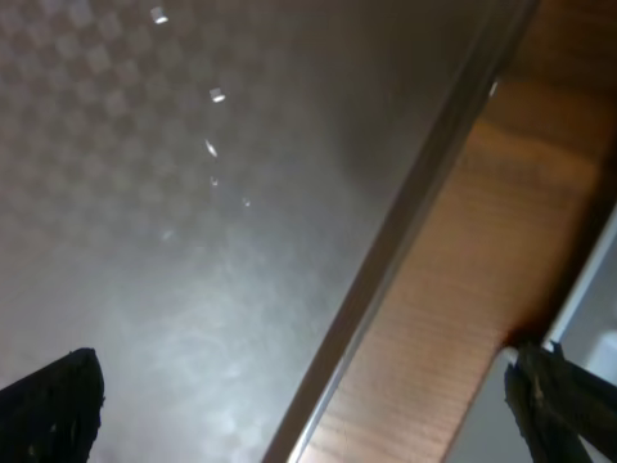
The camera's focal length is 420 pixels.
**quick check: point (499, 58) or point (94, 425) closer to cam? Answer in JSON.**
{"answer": "point (94, 425)"}

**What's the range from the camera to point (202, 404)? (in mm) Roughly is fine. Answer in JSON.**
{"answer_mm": 237}

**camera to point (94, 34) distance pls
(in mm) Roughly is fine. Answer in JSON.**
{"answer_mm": 213}

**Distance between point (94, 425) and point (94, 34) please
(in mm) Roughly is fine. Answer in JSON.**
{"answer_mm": 200}

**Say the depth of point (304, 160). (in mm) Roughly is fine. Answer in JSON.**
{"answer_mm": 212}

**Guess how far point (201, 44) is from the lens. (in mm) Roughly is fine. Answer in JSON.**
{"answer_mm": 208}

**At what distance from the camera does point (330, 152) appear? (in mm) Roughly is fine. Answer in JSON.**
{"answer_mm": 210}

